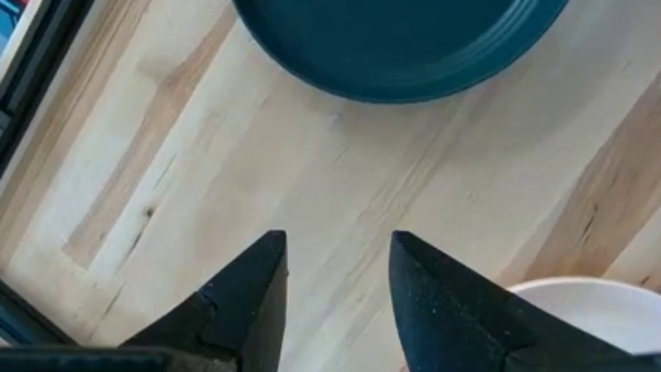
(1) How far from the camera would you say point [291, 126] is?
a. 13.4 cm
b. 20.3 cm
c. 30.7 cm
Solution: c. 30.7 cm
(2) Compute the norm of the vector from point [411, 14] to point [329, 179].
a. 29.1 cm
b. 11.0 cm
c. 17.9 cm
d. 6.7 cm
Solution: b. 11.0 cm
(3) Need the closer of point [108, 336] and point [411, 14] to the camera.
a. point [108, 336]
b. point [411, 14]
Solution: b. point [411, 14]
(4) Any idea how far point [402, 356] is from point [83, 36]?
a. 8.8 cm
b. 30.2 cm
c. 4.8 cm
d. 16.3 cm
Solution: b. 30.2 cm
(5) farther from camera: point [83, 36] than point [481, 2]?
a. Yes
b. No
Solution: a. Yes
